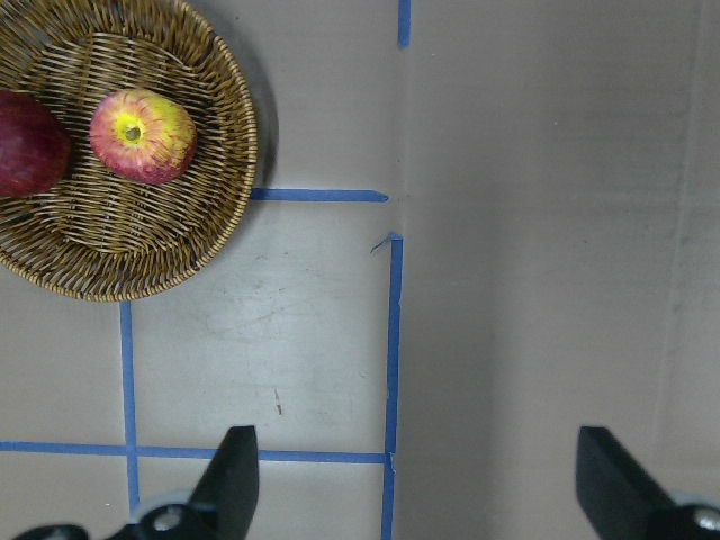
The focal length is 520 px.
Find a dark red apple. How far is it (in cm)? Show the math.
Pixel: (34, 140)
Edge pixels: (35, 100), (35, 194)
Size in pixels = 194 - 100 = 94 px
Real size ≈ 7.0 cm
Depth = focal length × real size / size in pixels = 520 × 7.0 / 94 = 38.7 cm
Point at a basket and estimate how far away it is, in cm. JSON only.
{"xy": [106, 236], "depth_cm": 44.3}
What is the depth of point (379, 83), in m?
0.431
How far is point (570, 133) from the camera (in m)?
0.434
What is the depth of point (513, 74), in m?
0.429
